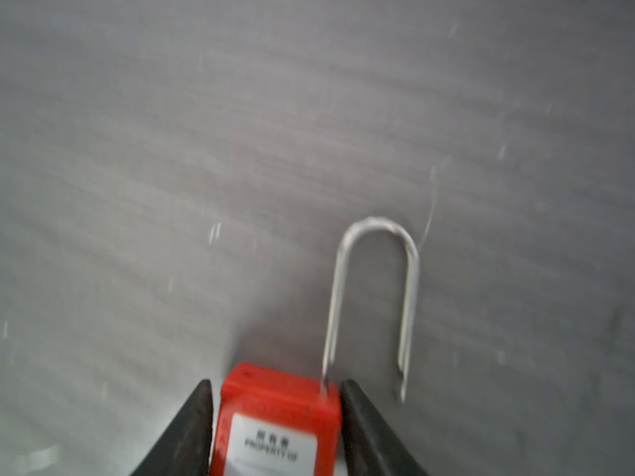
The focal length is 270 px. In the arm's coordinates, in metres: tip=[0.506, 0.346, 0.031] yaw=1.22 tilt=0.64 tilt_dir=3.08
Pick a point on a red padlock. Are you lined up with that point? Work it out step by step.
Red padlock: at (277, 411)
Where the gripper would land if it went straight down: (275, 392)
Gap right in the image ≈ 0.004 m
Gap up in the image ≈ 0.000 m
Image right, in the arm's axes = (cos(yaw), sin(yaw)) = (cos(1.22), sin(1.22)) = (0.344, 0.939)
Image up, in the arm's axes = (-sin(yaw), cos(yaw)) = (-0.939, 0.344)
Move = gap right · image right + gap up · image up = 0.004 · (0.344, 0.939) + 0.000 · (-0.939, 0.344) = (0.001, 0.004) m
New position = tip + move = (0.506, 0.346) + (0.001, 0.004) = (0.507, 0.350) m
Length of the move = √(0.001² + 0.004²) = 0.004 m
Lined up (within 0.02 m)? 0.004 < 0.02, so yes
